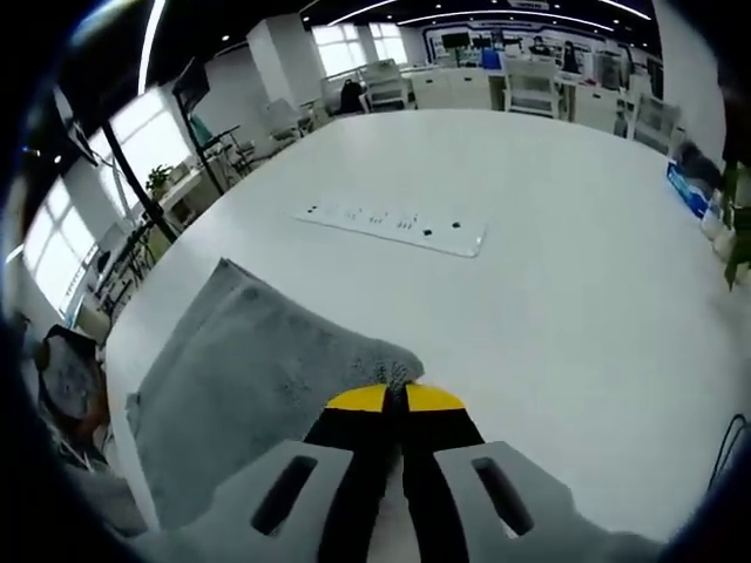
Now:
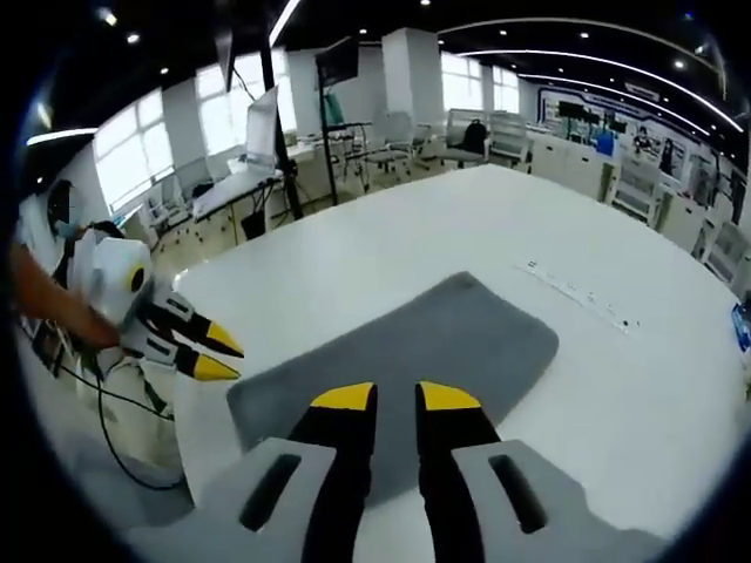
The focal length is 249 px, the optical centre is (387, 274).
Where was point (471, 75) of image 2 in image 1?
[348, 39]
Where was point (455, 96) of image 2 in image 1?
[337, 64]
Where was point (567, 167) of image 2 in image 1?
[452, 92]
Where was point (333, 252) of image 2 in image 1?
[175, 273]
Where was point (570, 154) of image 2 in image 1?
[451, 79]
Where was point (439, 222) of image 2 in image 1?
[250, 205]
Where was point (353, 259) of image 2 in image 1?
[183, 273]
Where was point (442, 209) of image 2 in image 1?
[260, 190]
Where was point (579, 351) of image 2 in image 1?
[334, 290]
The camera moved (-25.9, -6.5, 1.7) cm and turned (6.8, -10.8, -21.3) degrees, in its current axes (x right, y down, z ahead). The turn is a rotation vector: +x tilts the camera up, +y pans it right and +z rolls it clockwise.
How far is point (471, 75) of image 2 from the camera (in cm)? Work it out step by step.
In image 1: (348, 39)
Lens distortion: too large to triangulate
Estimated depth ≈ 399.4 cm
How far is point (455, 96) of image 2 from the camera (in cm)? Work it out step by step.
In image 1: (337, 64)
Lens distortion: too large to triangulate
Estimated depth ≈ 411.1 cm
